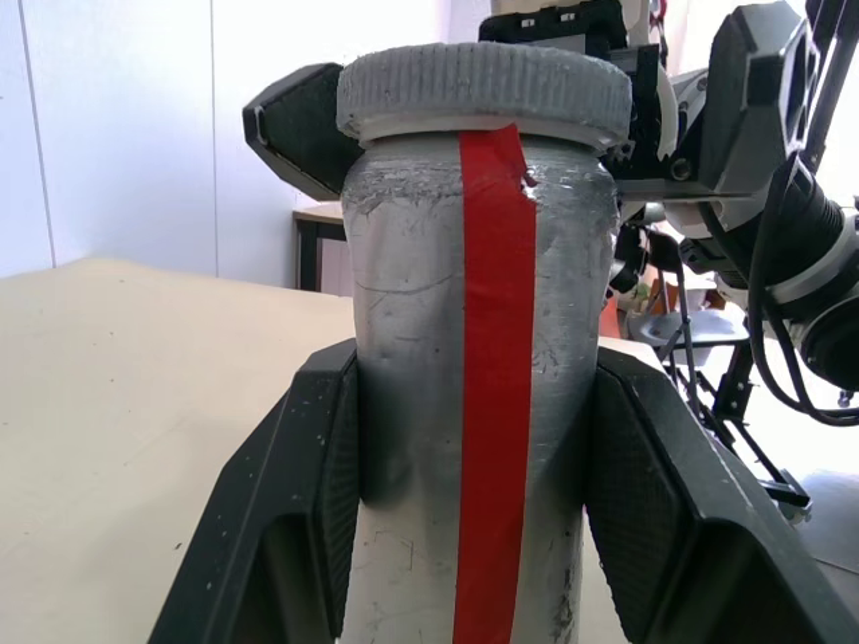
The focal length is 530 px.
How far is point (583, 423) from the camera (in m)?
0.080
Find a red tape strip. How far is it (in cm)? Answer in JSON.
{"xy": [499, 215], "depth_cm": 6.9}
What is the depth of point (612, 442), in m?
0.075
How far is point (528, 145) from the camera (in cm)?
7.1
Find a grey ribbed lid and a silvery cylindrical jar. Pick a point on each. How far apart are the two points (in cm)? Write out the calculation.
Grey ribbed lid: pixel (470, 86), depth ≈ 6.7 cm
Silvery cylindrical jar: pixel (407, 99), depth ≈ 7.1 cm
Difference in the image plane ≈ 0.8 cm
Depth difference = 7.1 − 6.7 = 0.4 cm
Straight-line distance = √(difference in the image plane² + depth difference²) = √(0.8² + 0.4²) = 0.9 cm
